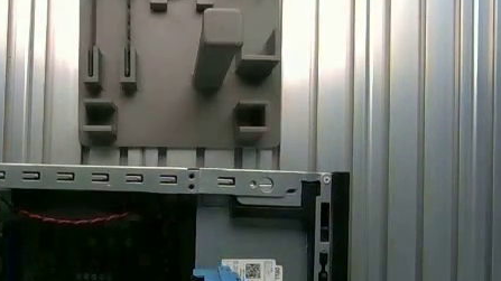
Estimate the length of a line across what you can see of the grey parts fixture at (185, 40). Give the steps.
Real size ~ 20.5 cm
Edges: (80, 40), (281, 40)
Size in pixels = 281 - 80 = 201 px
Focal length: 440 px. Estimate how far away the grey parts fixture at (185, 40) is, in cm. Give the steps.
Depth = focal length * real size / size in pixels = 440 * 20.5 / 201 = 44.9 cm
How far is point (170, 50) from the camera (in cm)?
45.8
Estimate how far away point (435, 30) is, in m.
0.484
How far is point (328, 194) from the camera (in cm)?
29.9
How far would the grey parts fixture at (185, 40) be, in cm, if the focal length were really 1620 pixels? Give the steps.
Depth = focal length * real size / size in pixels = 1620 * 20.5 / 201 = 165.2 cm
